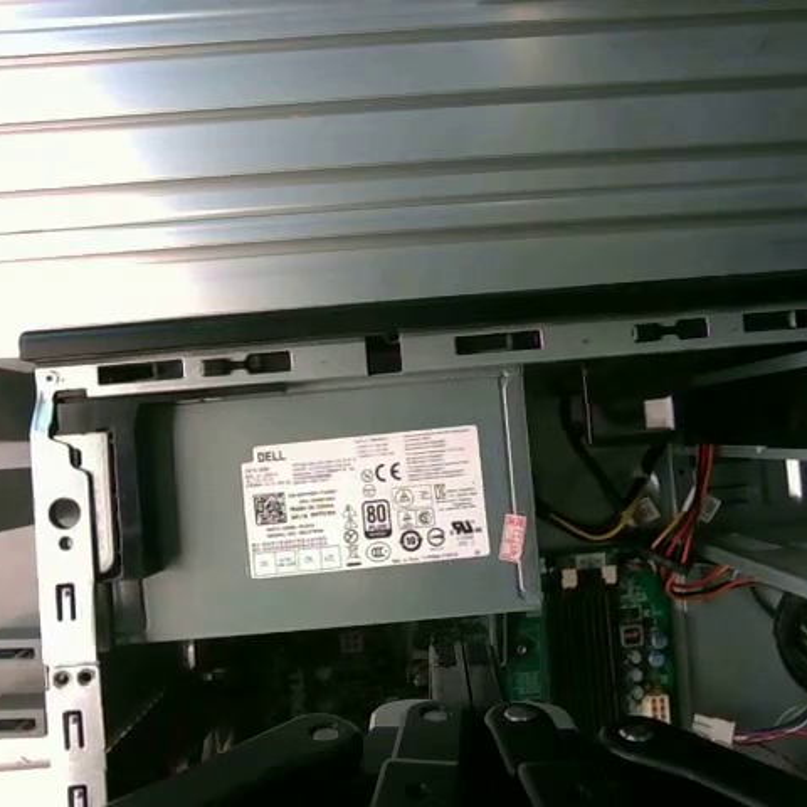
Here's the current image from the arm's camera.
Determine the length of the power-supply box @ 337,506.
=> About 11.6 centimetres.
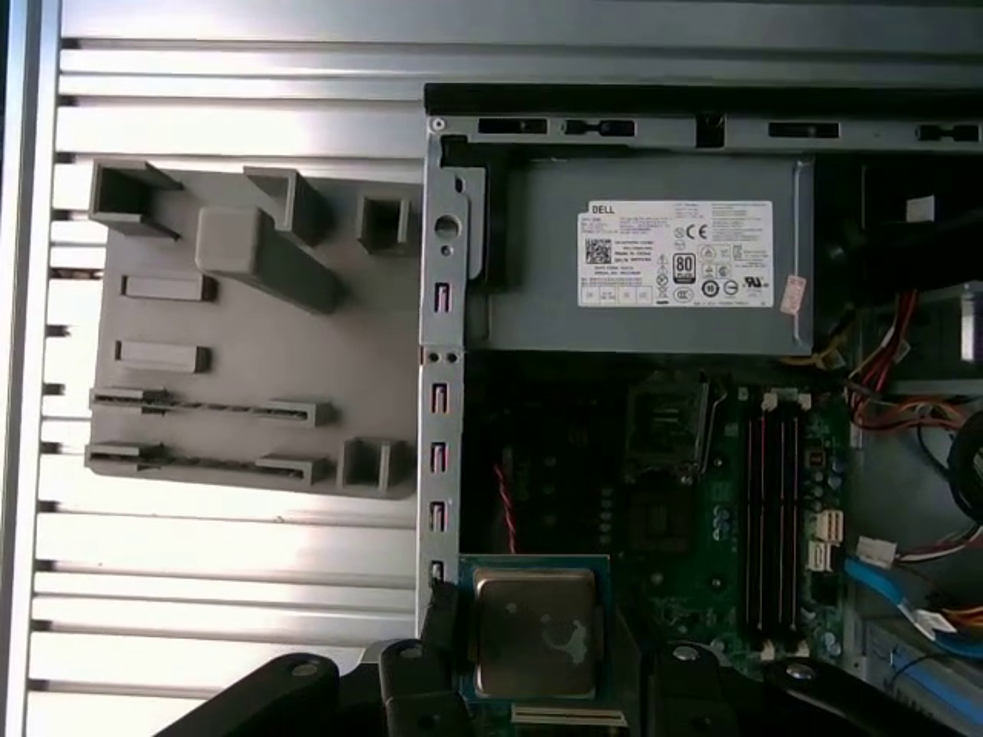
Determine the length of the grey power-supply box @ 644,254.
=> About 12.2 centimetres.
